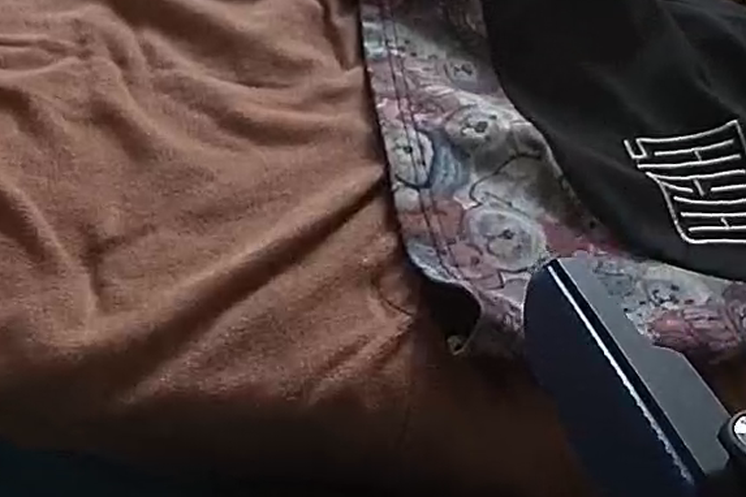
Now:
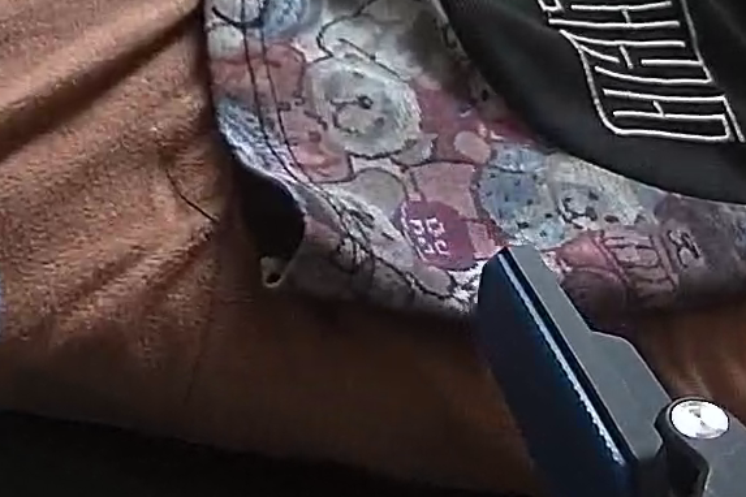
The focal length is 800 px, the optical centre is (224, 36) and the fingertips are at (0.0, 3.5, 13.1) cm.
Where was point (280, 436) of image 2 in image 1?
[464, 463]
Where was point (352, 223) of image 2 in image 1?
[508, 308]
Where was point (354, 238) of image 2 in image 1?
[511, 316]
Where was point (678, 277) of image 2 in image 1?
[741, 338]
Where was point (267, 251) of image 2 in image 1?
[451, 332]
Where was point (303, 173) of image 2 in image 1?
[471, 282]
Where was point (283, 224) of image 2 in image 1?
[463, 310]
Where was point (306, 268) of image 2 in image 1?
[483, 335]
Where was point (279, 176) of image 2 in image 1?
[456, 281]
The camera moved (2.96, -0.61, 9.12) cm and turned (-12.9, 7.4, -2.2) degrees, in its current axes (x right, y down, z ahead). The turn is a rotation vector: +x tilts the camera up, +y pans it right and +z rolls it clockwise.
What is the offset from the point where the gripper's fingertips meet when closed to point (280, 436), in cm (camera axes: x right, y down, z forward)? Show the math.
In image 1: (464, 463)
Lens distortion: too large to triangulate
Estimated depth ≈ 17.2 cm
Right of the camera ≈ 1.3 cm
Down from the camera ≈ 9.5 cm
From the fingertips = (right, down, depth) - fingertips = (1.3, 9.5, 17.2) - (0.0, 3.5, 13.1) = (1.3, 6.0, 4.1) cm
Between the fingers? no
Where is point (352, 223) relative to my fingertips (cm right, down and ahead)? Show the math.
In image 1: (508, 308)
Lens distortion: too large to triangulate
Estimated depth ≈ 17.4 cm
Right of the camera = (x - centre x) · depth / focal length = (352 - 224) · 17.4 / 800 = 2.8 cm
Down from the camera = (y - centre y) · depth / focal length = (223 - 36) · 17.4 / 800 = 4.1 cm
From the fingertips = (right, down, depth) - fingertips = (2.8, 4.1, 17.4) - (0.0, 3.5, 13.1) = (2.8, 0.6, 4.3) cm
Between the fingers? no
